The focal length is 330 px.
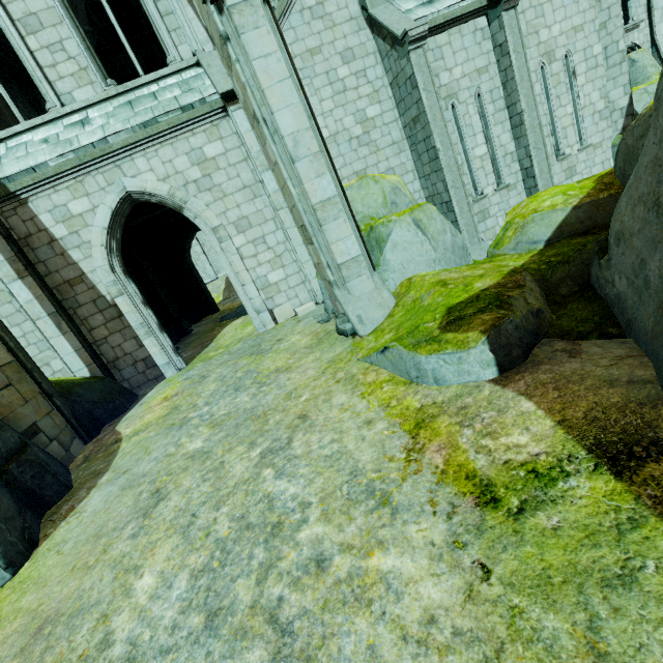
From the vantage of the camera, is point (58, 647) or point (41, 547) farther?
point (41, 547)

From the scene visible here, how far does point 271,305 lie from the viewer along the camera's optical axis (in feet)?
32.8

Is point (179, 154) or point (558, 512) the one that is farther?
point (179, 154)

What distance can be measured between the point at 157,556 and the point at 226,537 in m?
0.75

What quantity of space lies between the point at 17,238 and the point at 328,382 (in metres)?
8.94

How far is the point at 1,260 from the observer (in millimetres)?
7957

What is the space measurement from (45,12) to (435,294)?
11.4 metres

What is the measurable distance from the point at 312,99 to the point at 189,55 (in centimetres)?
351

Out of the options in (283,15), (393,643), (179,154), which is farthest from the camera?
(283,15)

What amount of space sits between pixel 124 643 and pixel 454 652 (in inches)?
94.1

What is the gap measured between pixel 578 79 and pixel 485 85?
3.55 meters

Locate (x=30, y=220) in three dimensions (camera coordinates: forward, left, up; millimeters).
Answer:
(8180, 7426, 2748)

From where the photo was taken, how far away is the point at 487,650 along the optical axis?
1599mm

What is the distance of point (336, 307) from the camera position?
24.8ft

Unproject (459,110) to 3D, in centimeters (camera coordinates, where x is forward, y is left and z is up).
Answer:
(1037, -400, 692)

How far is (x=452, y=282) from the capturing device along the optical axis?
5125 millimetres

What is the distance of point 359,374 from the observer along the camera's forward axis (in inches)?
187

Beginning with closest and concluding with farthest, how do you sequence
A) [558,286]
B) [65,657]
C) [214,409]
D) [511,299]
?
1. [65,657]
2. [511,299]
3. [558,286]
4. [214,409]

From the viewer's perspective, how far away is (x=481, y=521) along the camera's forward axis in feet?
7.09

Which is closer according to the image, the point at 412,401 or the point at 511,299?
the point at 412,401

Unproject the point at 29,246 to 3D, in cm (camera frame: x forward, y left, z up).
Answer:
(830, 756, 214)

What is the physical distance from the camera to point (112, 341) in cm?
920

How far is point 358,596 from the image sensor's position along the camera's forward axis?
81.2 inches
